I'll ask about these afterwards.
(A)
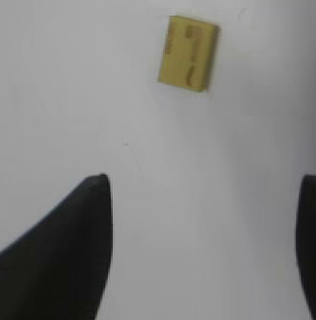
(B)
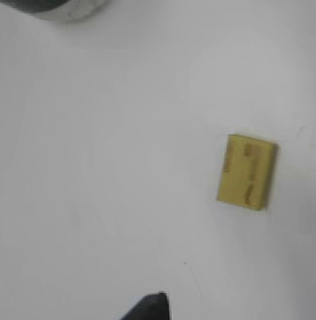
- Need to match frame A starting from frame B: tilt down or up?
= down
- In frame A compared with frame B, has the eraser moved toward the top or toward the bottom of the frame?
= toward the top
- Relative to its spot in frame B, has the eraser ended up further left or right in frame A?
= left
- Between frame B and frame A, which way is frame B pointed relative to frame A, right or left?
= left
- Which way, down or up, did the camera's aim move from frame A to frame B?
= up
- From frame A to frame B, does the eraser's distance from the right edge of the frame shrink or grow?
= shrink
